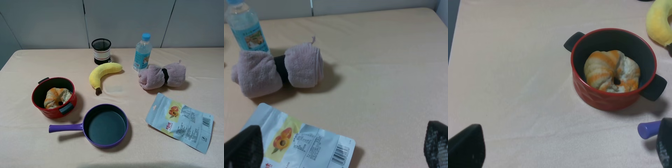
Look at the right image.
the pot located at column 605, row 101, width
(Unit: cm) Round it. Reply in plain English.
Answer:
Measured across, the pot located at column 605, row 101 comes to 15cm.
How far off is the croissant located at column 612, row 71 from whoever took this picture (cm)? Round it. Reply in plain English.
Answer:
Measured from the camera, the croissant located at column 612, row 71 is 35cm away.
